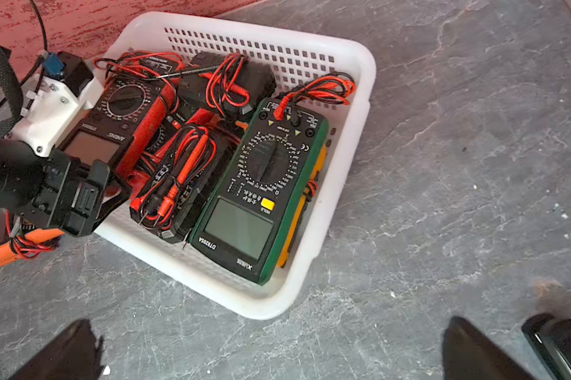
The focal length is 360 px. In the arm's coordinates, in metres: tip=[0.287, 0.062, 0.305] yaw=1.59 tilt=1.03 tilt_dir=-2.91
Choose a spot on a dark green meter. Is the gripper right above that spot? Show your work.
Dark green meter: at (243, 234)
Where the gripper would land: (363, 357)
Offset right in the image: about -0.092 m
Offset up in the image: about 0.095 m
Image right, in the arm's axes = (cos(yaw), sin(yaw)) = (cos(1.59), sin(1.59)) = (-0.019, 1.000)
Image up, in the arm's axes = (-sin(yaw), cos(yaw)) = (-1.000, -0.019)
Move = offset right * image right + offset up * image up = -0.092 * (-0.019, 1.000) + 0.095 * (-1.000, -0.019) = (-0.093, -0.094) m
Target = tip + move = (0.287, 0.062) + (-0.093, -0.094) = (0.194, -0.032) m
Length of the move = sqrt((-0.093)^2 + (-0.094)^2) = 0.132 m
Lined up (within 0.02 m)? 0.132 >= 0.02, so no
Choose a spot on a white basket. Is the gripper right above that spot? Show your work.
White basket: at (303, 56)
Where the gripper would land: (363, 357)
Offset right in the image: about -0.023 m
Offset up in the image: about 0.274 m
Image right, in the arm's axes = (cos(yaw), sin(yaw)) = (cos(1.59), sin(1.59)) = (-0.019, 1.000)
Image up, in the arm's axes = (-sin(yaw), cos(yaw)) = (-1.000, -0.019)
Move = offset right * image right + offset up * image up = -0.023 * (-0.019, 1.000) + 0.274 * (-1.000, -0.019) = (-0.274, -0.028) m
Target = tip + move = (0.287, 0.062) + (-0.274, -0.028) = (0.013, 0.034) m
Length of the move = sqrt((-0.274)^2 + (-0.028)^2) = 0.275 m
Lined up (within 0.02 m)? 0.275 >= 0.02, so no
